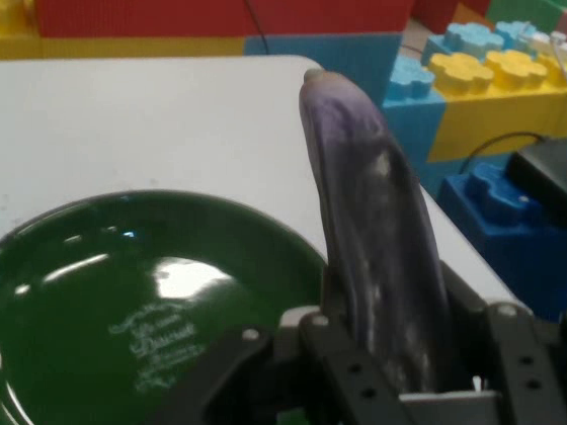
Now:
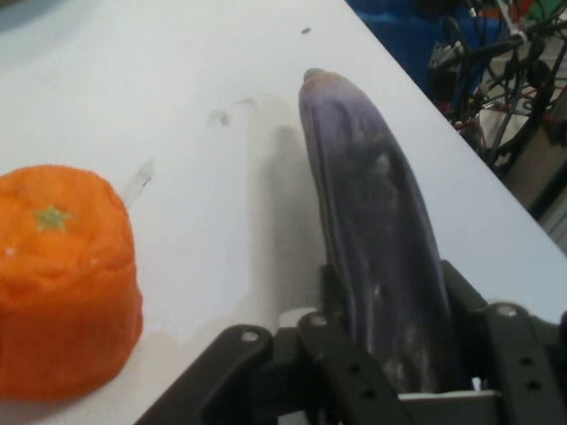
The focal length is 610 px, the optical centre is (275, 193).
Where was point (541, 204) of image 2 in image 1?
out of view
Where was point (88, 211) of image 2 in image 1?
out of view
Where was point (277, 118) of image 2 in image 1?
out of view
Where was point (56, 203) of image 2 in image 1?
out of view
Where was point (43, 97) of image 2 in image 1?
out of view
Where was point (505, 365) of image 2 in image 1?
on the gripper
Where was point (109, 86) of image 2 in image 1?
out of view
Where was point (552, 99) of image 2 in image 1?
out of view
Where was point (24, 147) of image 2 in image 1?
out of view
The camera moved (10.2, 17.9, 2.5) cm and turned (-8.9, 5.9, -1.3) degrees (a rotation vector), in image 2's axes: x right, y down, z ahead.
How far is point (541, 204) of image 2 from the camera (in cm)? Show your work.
Match in image 1: out of view, so can't triangulate
Depth ≈ 54.5 cm
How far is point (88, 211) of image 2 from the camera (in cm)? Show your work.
Match in image 1: out of view, so can't triangulate
Depth ≈ 17.1 cm
